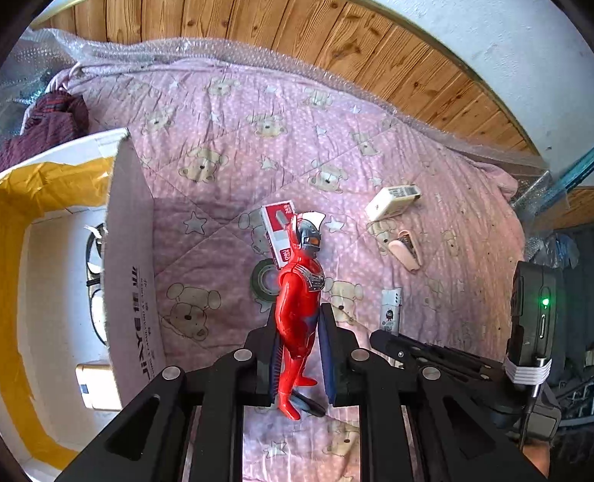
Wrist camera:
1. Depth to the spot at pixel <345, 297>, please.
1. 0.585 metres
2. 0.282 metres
2
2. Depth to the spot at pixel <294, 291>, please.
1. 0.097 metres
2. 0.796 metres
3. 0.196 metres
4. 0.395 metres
1
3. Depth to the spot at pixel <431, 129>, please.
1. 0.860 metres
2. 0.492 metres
2
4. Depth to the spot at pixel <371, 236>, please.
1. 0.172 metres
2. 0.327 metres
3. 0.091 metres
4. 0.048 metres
2
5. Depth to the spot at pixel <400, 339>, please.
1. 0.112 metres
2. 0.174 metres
2
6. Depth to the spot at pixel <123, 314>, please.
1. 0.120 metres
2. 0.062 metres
1
